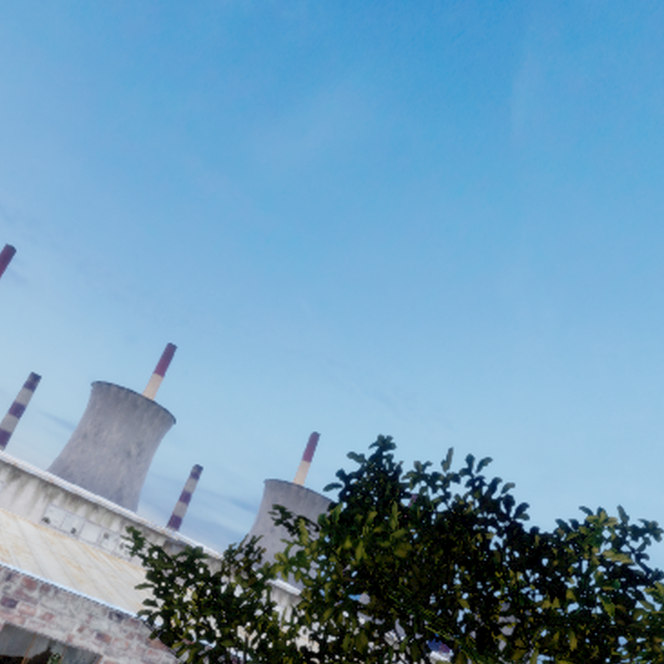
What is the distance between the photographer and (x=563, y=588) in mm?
5296

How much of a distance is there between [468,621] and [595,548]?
1343 mm

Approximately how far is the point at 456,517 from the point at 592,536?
5.24ft

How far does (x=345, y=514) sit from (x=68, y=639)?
5403 mm

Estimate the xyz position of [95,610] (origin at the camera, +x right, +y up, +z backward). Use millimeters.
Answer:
(-3936, -4647, -8737)

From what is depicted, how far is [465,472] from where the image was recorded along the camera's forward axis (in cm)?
590

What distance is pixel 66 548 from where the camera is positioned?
472 inches

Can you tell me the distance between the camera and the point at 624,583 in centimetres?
669

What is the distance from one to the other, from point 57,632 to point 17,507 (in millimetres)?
22493

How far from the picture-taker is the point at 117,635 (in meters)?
8.87

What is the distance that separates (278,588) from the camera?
35.5 meters

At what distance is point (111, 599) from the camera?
9249mm

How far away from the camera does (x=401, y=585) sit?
6.09m

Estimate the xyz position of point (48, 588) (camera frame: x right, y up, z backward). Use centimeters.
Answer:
(-456, -415, -836)

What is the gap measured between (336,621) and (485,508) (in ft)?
5.62

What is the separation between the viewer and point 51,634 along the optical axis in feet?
27.0

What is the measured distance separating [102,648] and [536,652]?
23.0ft

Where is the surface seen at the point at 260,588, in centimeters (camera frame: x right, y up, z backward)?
(-84, -291, -625)
